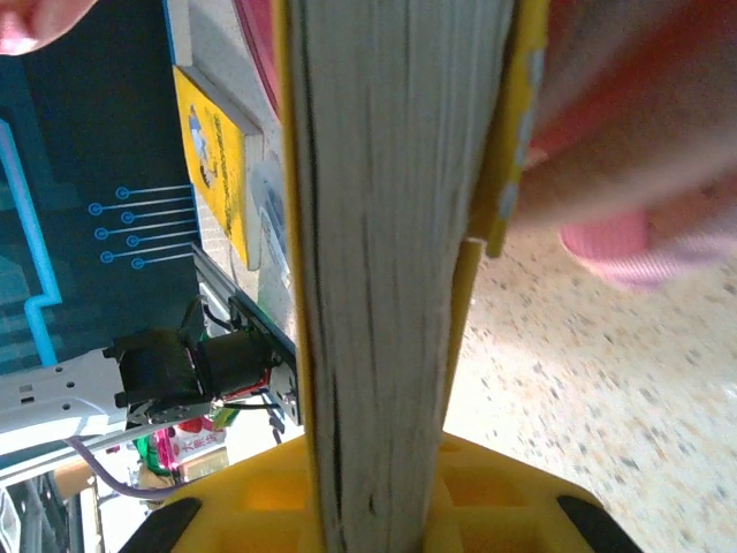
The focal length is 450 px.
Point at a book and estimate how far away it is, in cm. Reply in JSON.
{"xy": [221, 138], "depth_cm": 42.3}
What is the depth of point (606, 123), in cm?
13.2
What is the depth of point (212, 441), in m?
0.822
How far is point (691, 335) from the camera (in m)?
0.130
